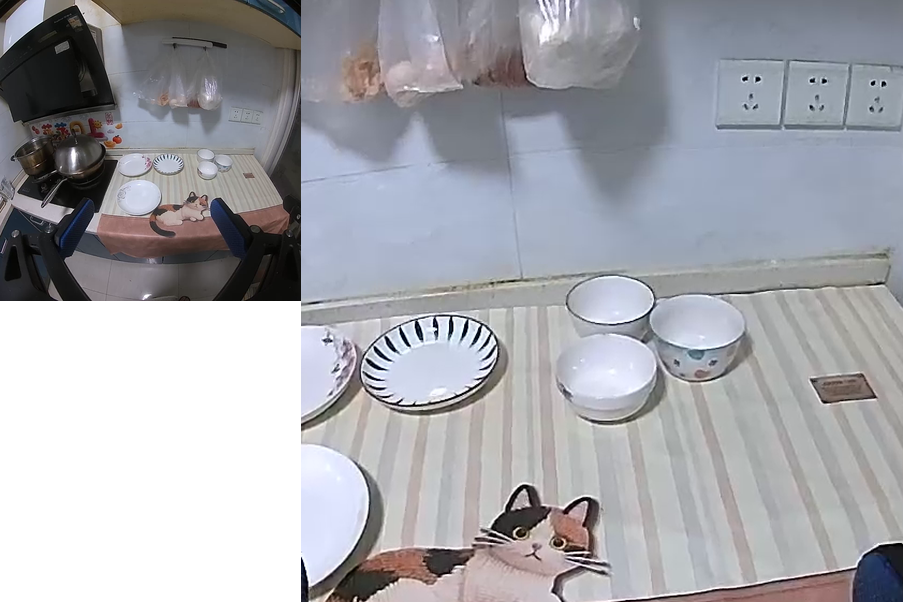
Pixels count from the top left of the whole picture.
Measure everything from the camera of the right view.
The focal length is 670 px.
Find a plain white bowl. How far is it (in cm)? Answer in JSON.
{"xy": [610, 306], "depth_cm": 84.1}
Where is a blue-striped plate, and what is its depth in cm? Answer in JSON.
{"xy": [430, 362], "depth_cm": 84.4}
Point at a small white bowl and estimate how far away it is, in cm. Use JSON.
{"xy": [607, 376], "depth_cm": 77.2}
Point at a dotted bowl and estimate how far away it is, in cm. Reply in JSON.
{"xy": [696, 336], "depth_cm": 82.9}
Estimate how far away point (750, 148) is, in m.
0.811
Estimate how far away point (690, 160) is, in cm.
81.7
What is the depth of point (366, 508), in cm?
62.1
